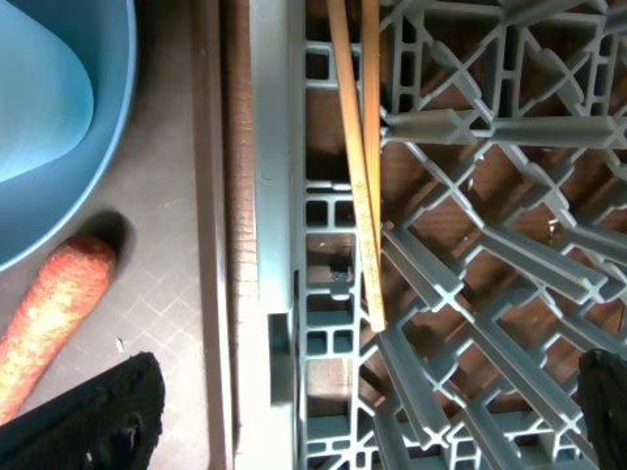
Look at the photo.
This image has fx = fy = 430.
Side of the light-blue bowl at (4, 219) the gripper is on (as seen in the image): right
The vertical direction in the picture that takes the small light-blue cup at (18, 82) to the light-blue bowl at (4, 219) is down.
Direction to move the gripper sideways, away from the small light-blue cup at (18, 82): right.
